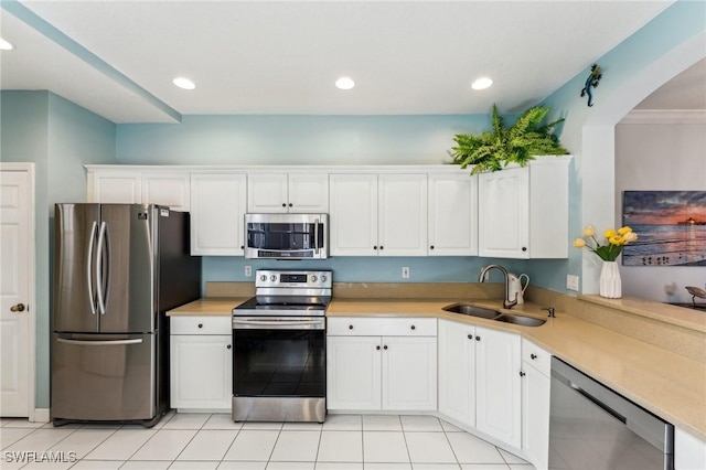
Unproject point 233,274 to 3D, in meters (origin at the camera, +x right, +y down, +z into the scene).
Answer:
(-1.23, 0.40, 3.46)

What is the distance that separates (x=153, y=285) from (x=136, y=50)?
169 cm

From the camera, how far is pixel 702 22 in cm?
167

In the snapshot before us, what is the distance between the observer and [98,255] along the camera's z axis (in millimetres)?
2625

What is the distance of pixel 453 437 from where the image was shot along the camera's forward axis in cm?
254

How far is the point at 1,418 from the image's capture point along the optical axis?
2729 mm

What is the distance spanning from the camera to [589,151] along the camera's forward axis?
2.53m

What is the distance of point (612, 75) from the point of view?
2234 millimetres

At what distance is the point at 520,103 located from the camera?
312 cm

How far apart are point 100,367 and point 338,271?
6.86ft

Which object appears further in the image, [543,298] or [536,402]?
[543,298]

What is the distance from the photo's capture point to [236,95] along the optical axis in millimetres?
2973

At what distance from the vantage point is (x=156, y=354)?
269cm

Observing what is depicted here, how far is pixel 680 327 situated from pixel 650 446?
0.87 meters

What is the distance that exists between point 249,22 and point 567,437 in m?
2.84

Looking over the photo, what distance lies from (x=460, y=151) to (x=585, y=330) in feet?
5.50

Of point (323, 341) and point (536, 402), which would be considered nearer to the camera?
point (536, 402)

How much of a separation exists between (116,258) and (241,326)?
110cm

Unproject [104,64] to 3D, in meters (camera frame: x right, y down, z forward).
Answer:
(-1.79, -1.23, 2.43)

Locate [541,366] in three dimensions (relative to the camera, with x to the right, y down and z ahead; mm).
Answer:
(1123, 787, 2018)

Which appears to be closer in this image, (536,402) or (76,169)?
(536,402)
